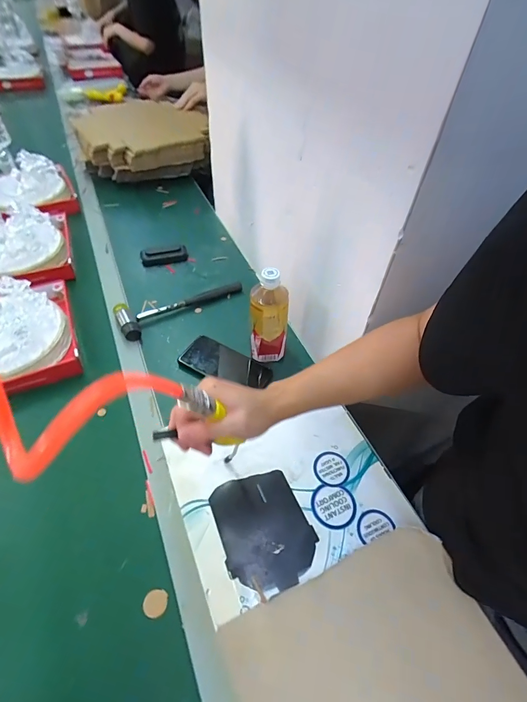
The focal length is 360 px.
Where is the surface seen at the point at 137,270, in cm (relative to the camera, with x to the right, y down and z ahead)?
(-29.4, -18.8, 83.1)

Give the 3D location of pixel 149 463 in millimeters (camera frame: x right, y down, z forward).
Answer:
(-174, 172, 545)

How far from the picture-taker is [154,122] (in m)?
1.128

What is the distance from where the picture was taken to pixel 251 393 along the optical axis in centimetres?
40.3

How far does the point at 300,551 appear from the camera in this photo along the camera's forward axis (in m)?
0.481

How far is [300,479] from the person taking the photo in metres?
0.544

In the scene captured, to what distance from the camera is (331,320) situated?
0.703 meters

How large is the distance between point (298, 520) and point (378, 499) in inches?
4.84

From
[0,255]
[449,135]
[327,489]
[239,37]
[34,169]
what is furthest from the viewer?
[34,169]

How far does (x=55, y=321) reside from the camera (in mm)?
682

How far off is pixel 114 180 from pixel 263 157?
24.65 inches

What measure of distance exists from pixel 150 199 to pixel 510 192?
36.40 inches

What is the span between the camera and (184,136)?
1.128 meters

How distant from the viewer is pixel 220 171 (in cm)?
88.6

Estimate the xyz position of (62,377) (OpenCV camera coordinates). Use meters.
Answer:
(-0.366, 0.048, 0.650)

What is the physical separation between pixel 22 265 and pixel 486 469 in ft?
3.032

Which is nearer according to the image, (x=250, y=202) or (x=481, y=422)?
(x=481, y=422)

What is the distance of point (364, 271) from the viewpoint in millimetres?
596

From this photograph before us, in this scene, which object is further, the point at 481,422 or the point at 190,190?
the point at 190,190

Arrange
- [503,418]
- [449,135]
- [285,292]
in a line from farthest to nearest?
[285,292] → [503,418] → [449,135]

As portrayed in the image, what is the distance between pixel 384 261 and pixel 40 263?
0.723 m

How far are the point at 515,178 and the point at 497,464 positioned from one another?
12.58 inches
